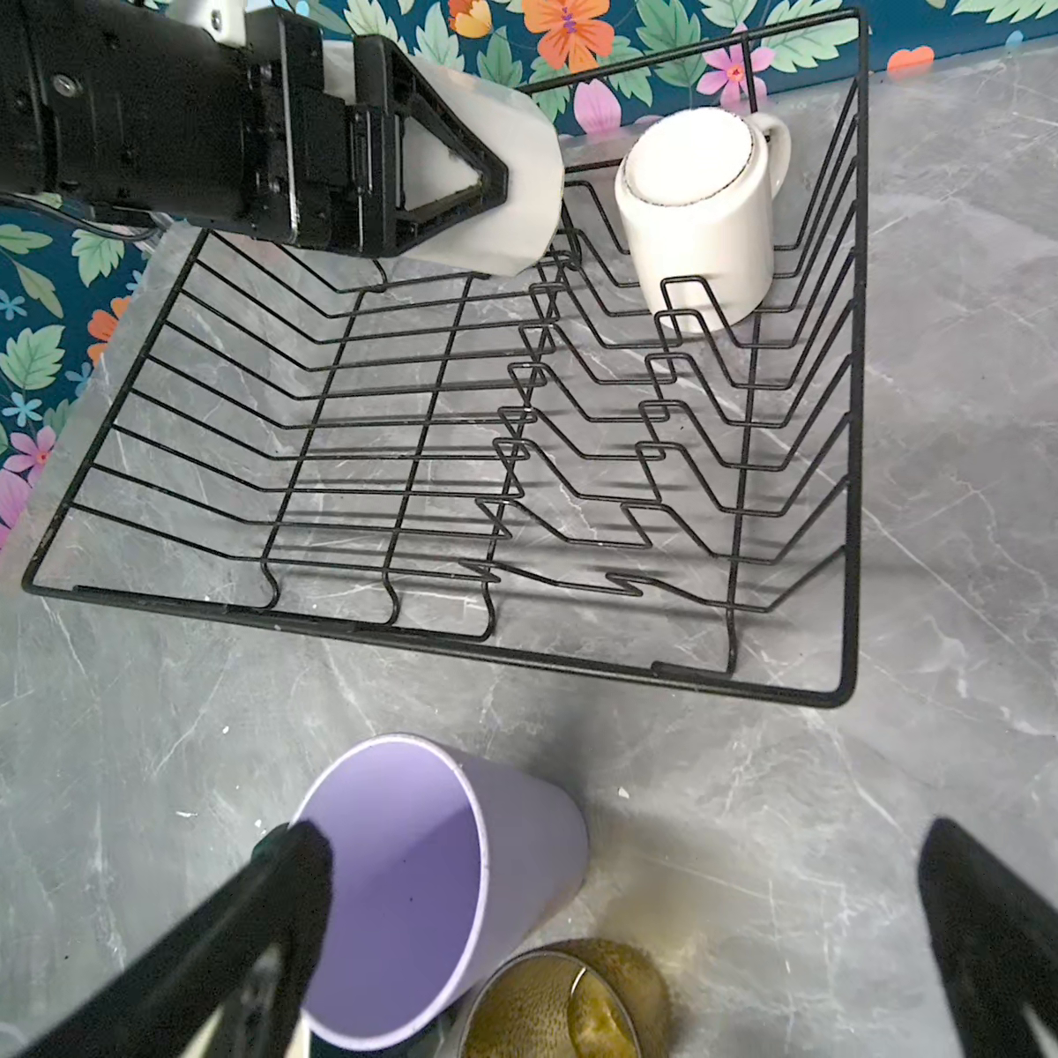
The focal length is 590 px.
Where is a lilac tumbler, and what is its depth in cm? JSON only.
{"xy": [458, 839], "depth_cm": 29.9}
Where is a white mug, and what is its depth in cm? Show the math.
Location: (698, 178)
Endpoints: (618, 204), (772, 227)
Size in pixels = sqrt((772 - 618)**2 + (227 - 204)**2) = 156 px
Real size ~ 8.3 cm
Distance from the camera = focal length * real size / size in pixels = 590 * 8.3 / 156 = 31.4 cm
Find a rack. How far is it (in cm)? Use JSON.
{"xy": [398, 453], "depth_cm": 44.8}
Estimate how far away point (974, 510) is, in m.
0.306
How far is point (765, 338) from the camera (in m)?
0.384
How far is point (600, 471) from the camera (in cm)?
38.6
